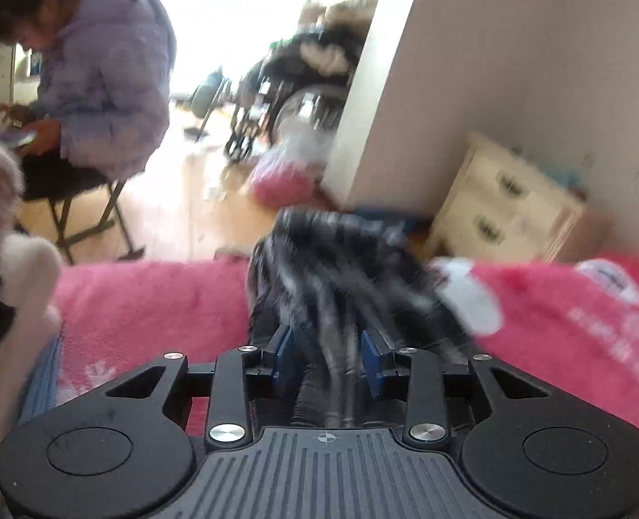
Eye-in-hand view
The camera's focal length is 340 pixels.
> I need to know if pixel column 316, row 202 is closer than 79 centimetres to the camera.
No
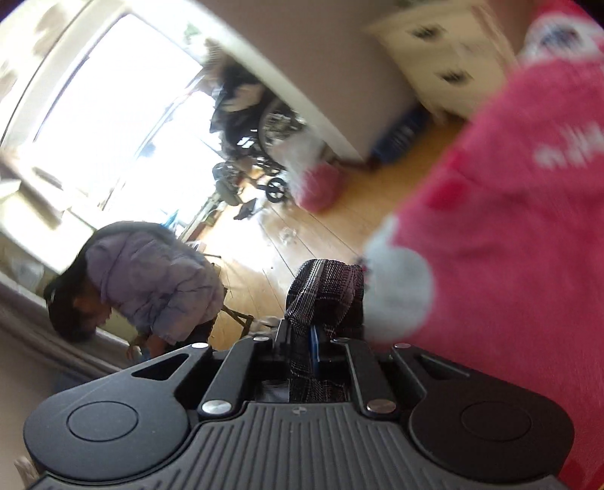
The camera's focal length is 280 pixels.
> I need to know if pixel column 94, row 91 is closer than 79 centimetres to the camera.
No
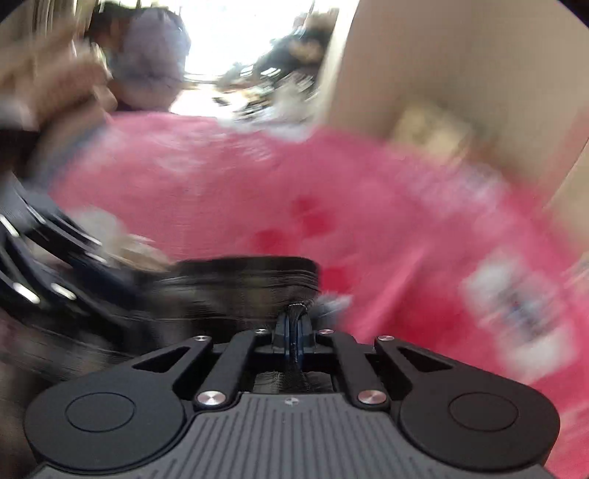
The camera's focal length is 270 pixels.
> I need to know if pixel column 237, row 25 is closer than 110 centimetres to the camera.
No
